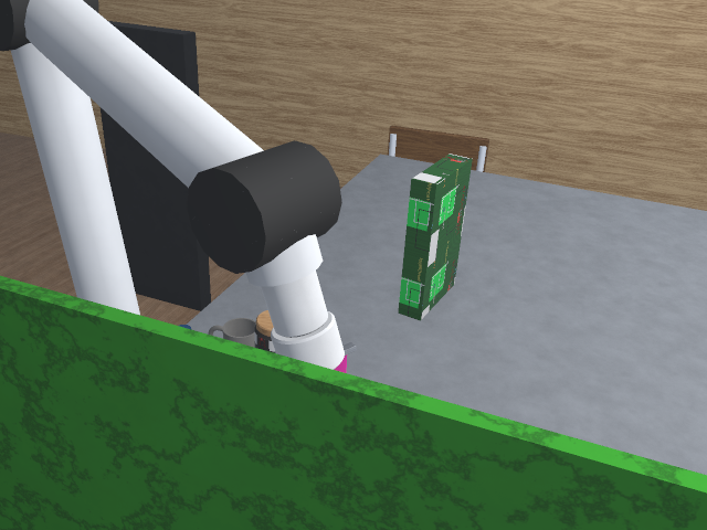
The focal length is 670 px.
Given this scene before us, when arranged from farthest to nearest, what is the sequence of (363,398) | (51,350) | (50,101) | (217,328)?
1. (217,328)
2. (50,101)
3. (51,350)
4. (363,398)

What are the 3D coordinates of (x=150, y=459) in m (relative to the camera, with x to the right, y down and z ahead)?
(-0.222, 0.214, 0.731)

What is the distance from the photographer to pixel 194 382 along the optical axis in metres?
0.651

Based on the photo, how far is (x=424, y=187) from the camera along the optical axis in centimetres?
134.3

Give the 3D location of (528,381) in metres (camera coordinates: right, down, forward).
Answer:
(0.344, 0.229, 1.308)

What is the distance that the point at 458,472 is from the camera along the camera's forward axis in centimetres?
57.7

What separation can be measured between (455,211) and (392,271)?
27.1 cm

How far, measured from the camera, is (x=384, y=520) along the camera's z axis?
0.637 meters

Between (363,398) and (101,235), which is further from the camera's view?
(101,235)

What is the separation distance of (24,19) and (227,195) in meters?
0.378

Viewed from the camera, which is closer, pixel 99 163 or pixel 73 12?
pixel 73 12

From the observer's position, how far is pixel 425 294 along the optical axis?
1461 millimetres

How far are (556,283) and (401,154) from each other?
1333mm

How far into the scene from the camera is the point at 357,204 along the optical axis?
80.28 inches

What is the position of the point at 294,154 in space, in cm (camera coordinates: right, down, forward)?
(-5.7, -10.7, 64.1)

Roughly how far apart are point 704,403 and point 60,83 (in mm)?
1230

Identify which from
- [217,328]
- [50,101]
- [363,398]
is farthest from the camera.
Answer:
[217,328]

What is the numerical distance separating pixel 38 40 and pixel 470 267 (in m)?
1.192

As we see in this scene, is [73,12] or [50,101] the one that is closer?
[73,12]

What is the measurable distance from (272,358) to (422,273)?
2.769 ft

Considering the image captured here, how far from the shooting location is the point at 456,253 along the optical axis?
5.174 feet

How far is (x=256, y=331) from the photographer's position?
3.852ft

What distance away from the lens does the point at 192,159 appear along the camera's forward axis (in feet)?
2.115
